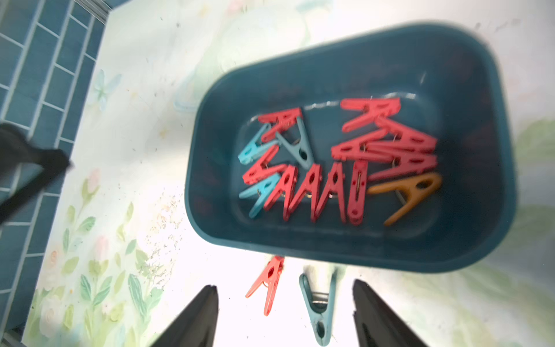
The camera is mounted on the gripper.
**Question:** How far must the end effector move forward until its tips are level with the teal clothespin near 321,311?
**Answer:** Approx. 5.0 centimetres.

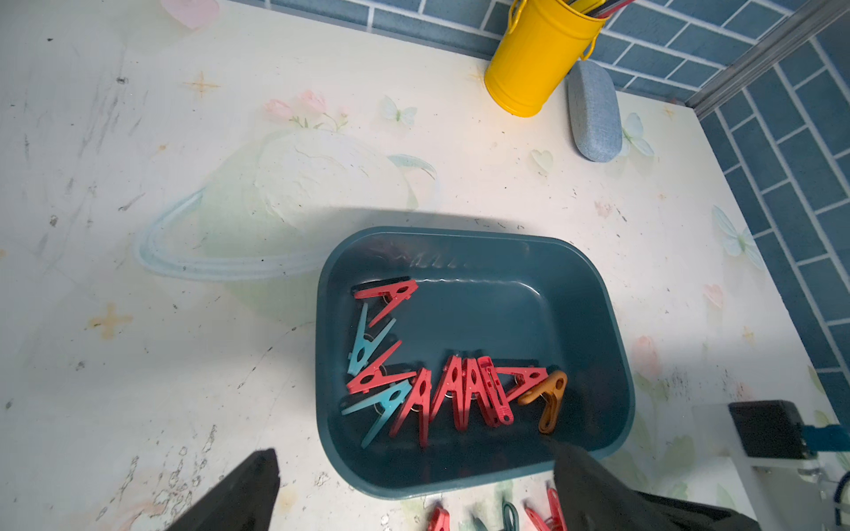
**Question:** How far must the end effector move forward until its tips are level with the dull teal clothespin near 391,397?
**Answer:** Approx. 11.3 centimetres.

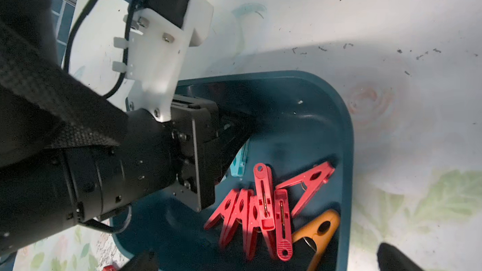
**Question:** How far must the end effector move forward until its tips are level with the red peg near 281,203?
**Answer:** Approx. 10.1 centimetres.

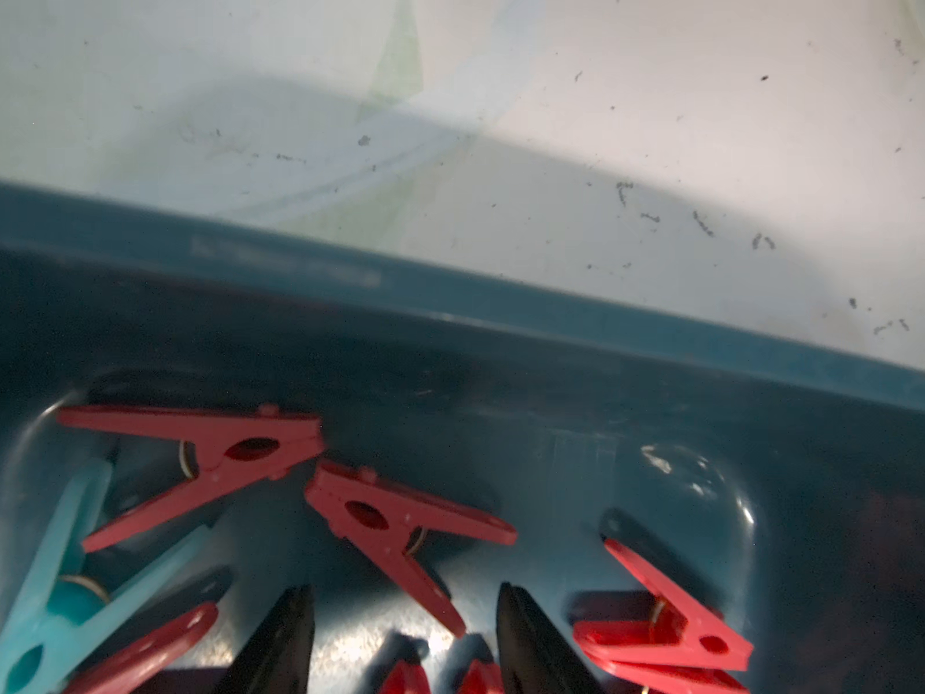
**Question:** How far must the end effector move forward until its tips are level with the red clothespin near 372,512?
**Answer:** Approx. 1.1 centimetres.

